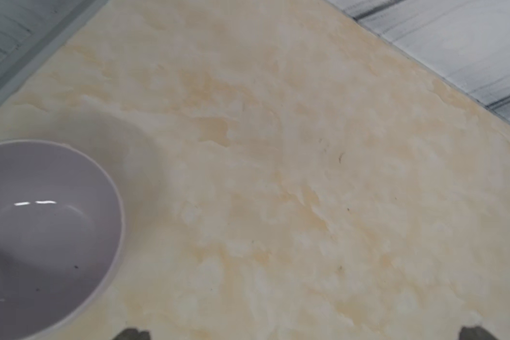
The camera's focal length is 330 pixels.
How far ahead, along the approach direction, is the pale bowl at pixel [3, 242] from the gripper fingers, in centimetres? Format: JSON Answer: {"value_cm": 11.2}
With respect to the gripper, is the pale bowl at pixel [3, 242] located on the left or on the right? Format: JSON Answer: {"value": "left"}
